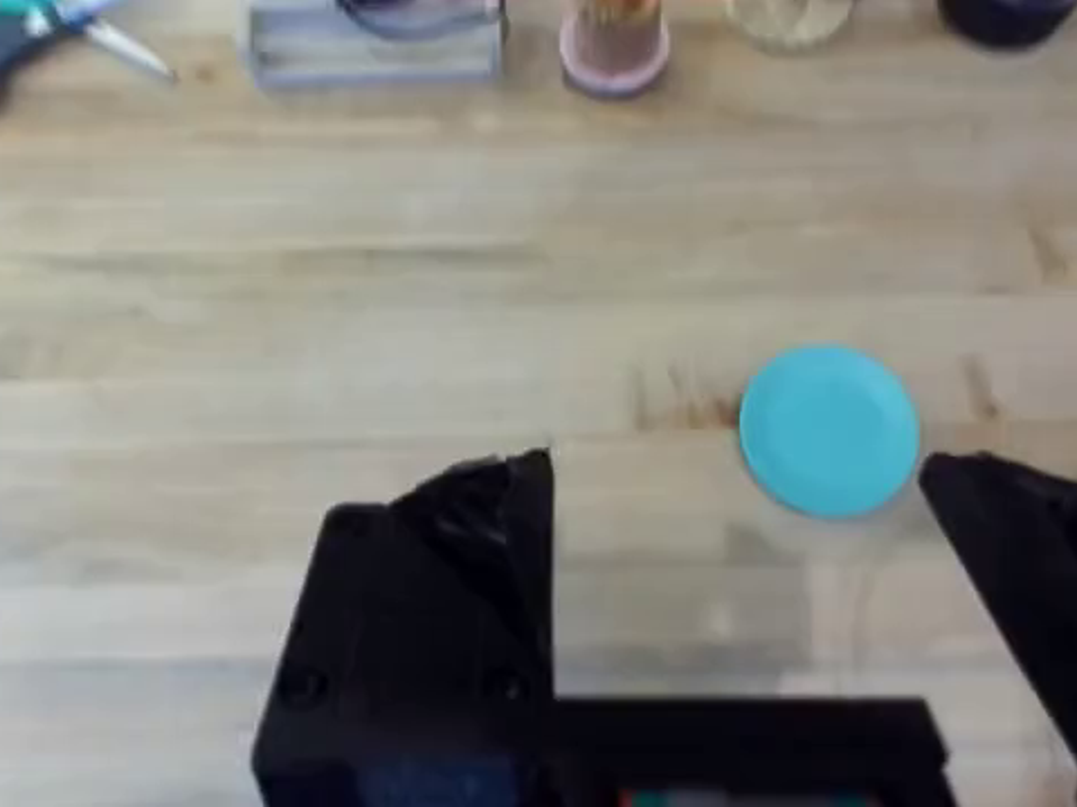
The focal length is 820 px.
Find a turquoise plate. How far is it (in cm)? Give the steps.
Pixel: (828, 430)
Endpoints: (738, 432), (918, 432)
Span in pixels = 918 - 738 = 180 px
True span: about 11.5 cm
Depth = focal length * true span / span in pixels = 820 * 11.5 / 180 = 52.4 cm
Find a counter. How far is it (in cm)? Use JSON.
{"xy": [178, 448], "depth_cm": 53.9}
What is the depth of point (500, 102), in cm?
60.0
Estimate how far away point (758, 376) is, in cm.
53.9
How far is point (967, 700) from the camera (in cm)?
49.7
